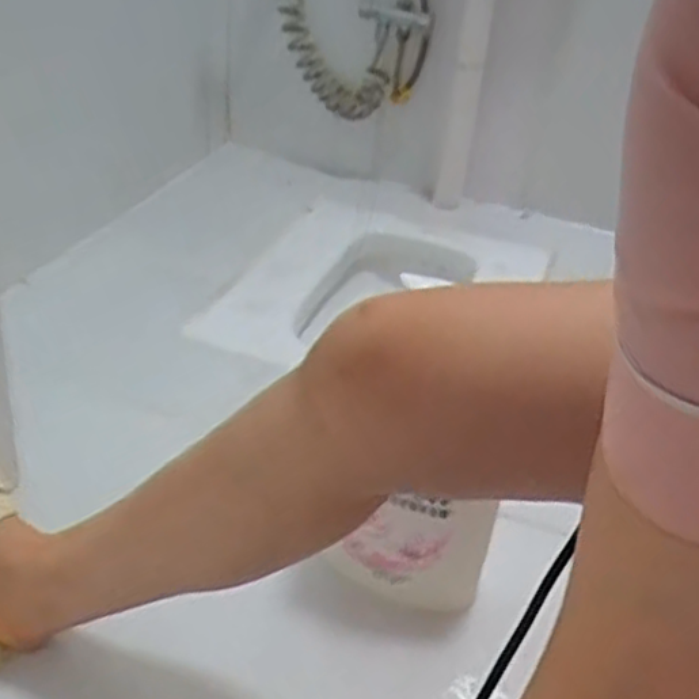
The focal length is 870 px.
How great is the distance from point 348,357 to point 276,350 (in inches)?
33.03

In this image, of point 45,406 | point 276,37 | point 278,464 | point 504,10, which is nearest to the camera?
point 278,464

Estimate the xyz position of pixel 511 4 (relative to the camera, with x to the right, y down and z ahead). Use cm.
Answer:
(28.1, -60.1, 148.9)

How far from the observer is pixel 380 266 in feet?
4.966

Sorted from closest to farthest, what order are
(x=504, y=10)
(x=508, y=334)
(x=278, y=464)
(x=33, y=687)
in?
1. (x=508, y=334)
2. (x=278, y=464)
3. (x=33, y=687)
4. (x=504, y=10)

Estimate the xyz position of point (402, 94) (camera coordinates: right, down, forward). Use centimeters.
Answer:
(9.8, -47.3, 159.8)

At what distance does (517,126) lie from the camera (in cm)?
160.3

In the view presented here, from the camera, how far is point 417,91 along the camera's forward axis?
157.9 cm

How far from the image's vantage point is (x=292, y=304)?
1303 millimetres

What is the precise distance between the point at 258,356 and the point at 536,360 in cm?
84.7

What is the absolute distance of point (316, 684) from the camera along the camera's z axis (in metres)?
0.739

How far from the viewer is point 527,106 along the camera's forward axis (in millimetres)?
1595

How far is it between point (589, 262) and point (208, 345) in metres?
0.693

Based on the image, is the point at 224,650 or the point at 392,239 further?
the point at 392,239

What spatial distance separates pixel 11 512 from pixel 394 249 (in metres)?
0.972

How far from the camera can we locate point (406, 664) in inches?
30.23

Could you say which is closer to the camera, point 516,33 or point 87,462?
point 87,462

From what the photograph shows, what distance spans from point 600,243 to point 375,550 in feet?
3.132

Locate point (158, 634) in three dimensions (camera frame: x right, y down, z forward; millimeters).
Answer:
(-159, 238, 744)

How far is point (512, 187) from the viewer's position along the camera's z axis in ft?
5.395

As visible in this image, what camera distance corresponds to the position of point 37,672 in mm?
702

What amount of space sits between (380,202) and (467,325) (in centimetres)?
117.2

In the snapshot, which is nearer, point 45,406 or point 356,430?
point 356,430
